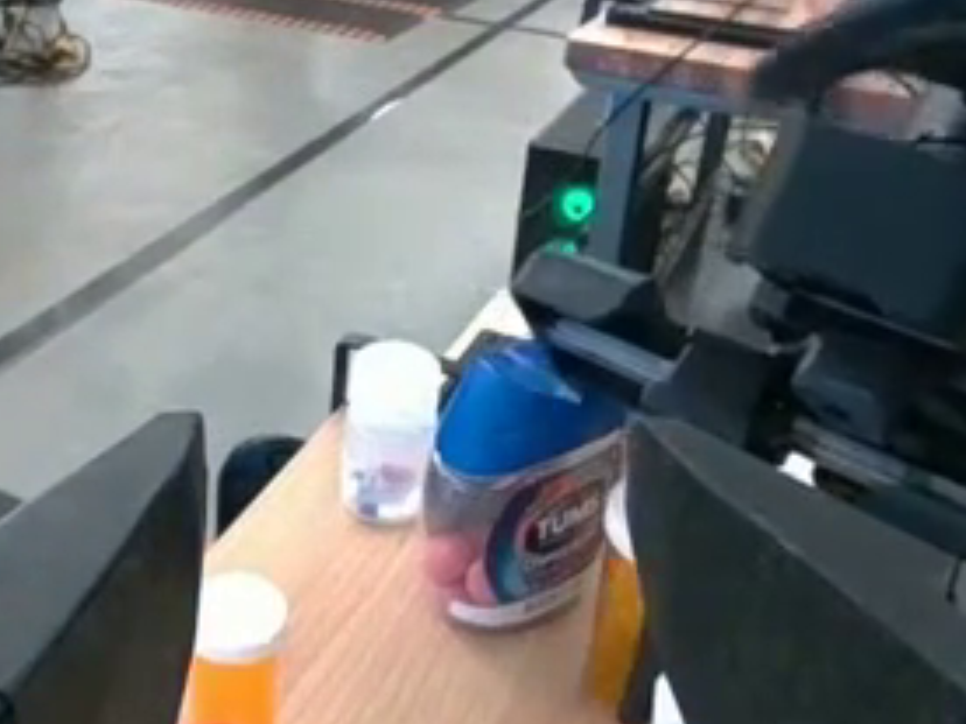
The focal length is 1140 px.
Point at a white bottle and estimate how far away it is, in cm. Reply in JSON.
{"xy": [393, 375], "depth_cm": 41.1}
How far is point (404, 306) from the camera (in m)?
2.623
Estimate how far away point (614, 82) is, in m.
1.715
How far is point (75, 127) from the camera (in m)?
3.520
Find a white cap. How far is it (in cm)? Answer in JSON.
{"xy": [239, 599], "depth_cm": 29.9}
